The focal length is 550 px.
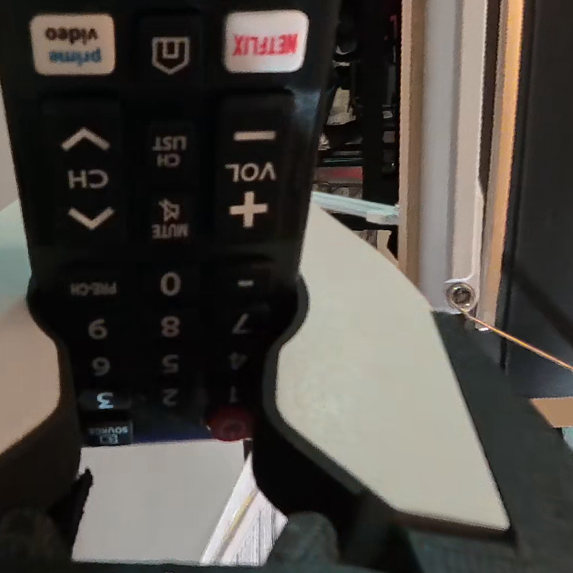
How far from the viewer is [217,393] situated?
102 mm

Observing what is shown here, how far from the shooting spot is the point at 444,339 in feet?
0.315

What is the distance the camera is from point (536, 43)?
0.749 ft

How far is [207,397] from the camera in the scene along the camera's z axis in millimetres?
102

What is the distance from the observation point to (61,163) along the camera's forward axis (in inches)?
2.71

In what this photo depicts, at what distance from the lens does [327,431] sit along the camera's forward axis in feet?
0.253

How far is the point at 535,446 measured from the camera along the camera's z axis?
82 millimetres
